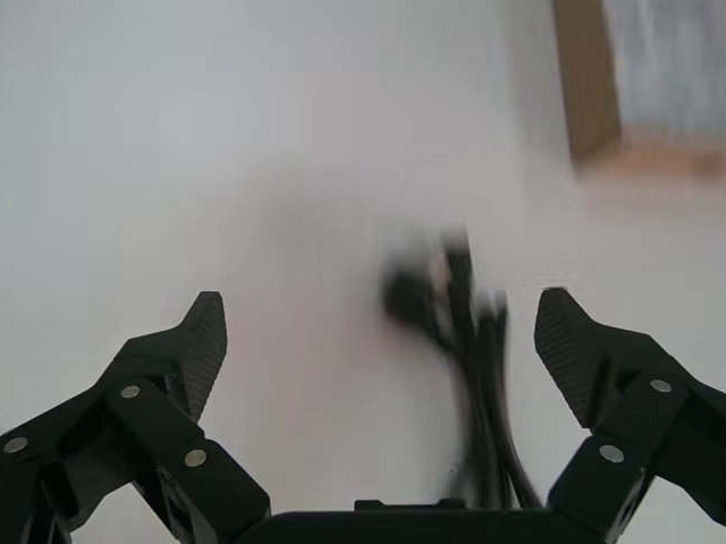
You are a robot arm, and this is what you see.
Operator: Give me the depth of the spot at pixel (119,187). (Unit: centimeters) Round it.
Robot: about 28 cm
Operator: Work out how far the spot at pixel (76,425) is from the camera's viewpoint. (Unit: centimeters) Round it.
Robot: about 9 cm
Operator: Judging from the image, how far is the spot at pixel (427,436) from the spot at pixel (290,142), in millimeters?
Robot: about 189 mm
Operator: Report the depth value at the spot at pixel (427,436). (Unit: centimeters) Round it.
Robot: about 27 cm
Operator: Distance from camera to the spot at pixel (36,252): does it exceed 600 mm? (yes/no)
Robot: no
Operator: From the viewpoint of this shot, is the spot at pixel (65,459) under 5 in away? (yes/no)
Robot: yes
